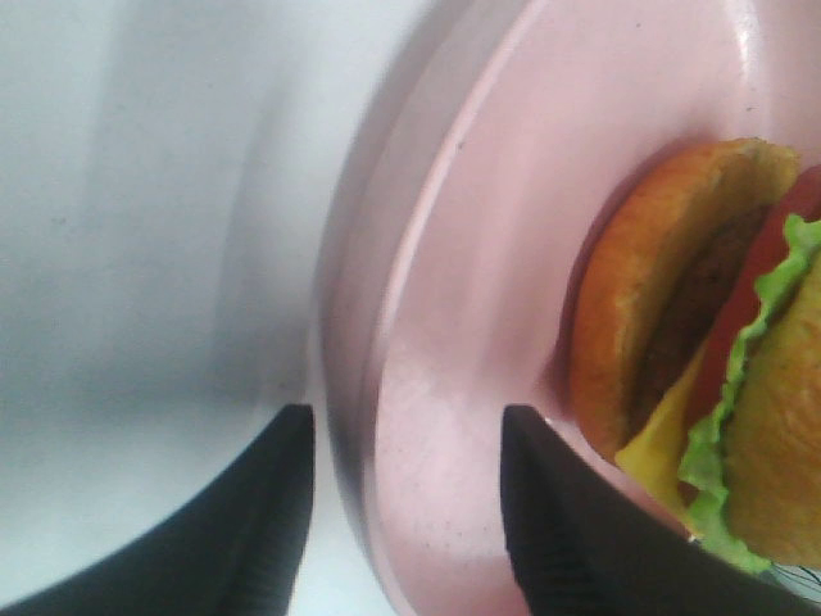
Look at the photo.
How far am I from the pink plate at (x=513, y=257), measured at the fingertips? around 6.3 centimeters
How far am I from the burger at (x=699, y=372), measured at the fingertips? around 7.3 centimeters
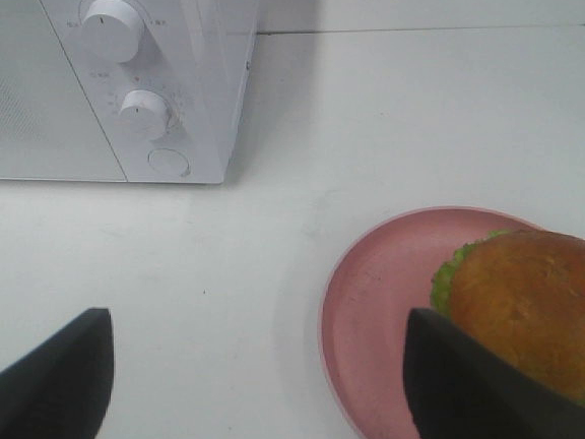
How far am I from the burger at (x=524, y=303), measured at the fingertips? around 21.3 centimeters
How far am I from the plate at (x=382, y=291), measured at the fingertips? around 28.9 centimeters
